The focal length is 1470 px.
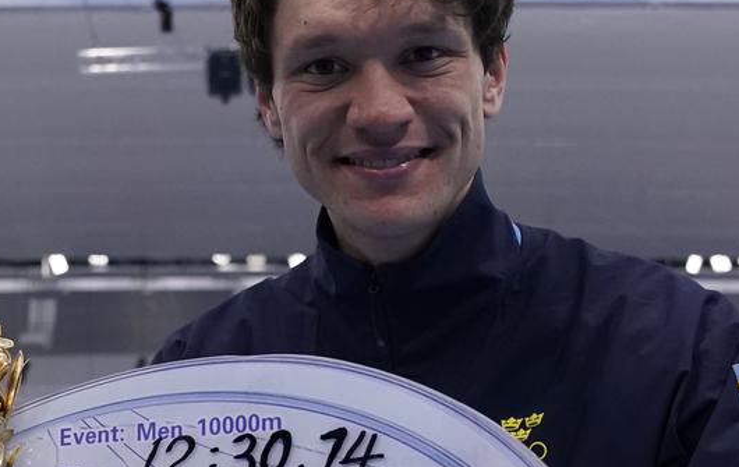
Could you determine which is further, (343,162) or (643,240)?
(643,240)

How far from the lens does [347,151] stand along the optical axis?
3.46ft

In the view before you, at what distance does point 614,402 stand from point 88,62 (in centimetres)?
1003

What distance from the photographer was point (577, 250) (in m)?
1.17

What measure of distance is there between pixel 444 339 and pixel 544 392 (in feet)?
0.30

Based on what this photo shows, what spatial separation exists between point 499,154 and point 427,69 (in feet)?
40.8

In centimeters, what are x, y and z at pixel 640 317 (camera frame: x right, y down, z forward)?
(19, 6, 107)

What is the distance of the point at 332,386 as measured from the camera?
39.3 inches

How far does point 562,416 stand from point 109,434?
0.32 meters

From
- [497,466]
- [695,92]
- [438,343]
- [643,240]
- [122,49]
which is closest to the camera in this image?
[497,466]

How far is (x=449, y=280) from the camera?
110 cm

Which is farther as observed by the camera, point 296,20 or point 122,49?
point 122,49

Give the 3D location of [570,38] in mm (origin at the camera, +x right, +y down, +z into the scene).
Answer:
(1597, -1548, 12021)

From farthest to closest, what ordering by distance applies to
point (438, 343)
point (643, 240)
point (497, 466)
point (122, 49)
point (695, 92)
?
1. point (643, 240)
2. point (695, 92)
3. point (122, 49)
4. point (438, 343)
5. point (497, 466)

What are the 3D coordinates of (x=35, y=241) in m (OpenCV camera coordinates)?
(-3.46, 0.08, 15.11)

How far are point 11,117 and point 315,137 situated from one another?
11989 mm

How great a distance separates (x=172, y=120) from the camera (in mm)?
12831

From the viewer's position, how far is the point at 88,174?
1373 centimetres

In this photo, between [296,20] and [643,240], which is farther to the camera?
[643,240]

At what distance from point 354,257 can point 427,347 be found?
96 mm

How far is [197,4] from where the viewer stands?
1100 cm

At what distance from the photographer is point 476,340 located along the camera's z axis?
1.10 m

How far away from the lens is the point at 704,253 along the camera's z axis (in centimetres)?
1571
